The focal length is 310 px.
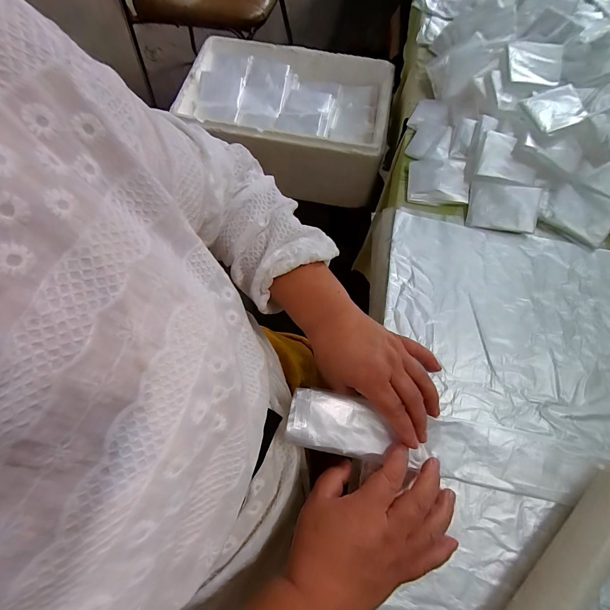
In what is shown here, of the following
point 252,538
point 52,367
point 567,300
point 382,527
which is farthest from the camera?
point 567,300

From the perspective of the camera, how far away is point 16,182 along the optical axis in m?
0.15

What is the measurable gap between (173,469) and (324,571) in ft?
0.51

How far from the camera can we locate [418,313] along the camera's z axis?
39.6 cm

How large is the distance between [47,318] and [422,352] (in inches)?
13.15

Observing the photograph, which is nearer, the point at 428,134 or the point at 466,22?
the point at 428,134

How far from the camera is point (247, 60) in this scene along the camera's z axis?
2.157ft

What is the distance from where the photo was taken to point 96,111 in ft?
0.61

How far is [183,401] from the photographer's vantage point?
215 millimetres

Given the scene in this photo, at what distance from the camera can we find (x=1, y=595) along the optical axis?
135 mm

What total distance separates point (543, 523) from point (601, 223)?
38.0 cm

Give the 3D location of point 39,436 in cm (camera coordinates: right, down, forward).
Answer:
(-13.6, 6.7, 15.9)

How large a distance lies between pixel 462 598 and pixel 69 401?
0.37m

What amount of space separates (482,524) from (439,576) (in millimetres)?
66

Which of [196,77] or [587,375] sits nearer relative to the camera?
[587,375]

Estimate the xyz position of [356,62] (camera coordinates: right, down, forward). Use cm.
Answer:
(11.2, -52.1, 67.2)

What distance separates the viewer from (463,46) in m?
0.51

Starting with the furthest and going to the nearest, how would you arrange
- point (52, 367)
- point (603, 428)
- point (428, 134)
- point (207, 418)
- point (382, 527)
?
point (428, 134) → point (603, 428) → point (382, 527) → point (207, 418) → point (52, 367)

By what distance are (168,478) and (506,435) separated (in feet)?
1.11

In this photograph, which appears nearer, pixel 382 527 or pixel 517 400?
pixel 382 527

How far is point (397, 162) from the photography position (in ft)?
1.63

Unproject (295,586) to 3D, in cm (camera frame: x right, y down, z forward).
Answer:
(-0.7, 22.5, 25.0)

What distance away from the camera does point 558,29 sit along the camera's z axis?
47.7 cm
